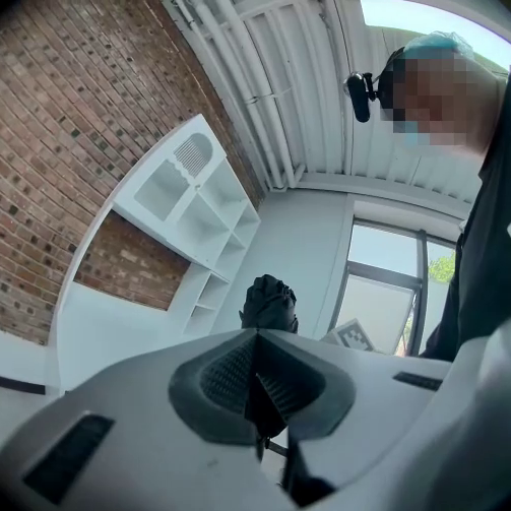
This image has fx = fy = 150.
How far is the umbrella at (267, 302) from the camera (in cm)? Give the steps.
Physical size ≈ 8.0 cm
Endpoints: (245, 300), (294, 305)
Size in pixels = sqrt((294 - 245)^2 + (305 - 300)^2) = 49 px
Distance from the camera = focal length * physical size / size in pixels = 150 * 8.0 / 49 = 24.5 cm
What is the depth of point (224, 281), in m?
1.257
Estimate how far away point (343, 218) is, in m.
1.519
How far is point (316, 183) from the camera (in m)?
1.703
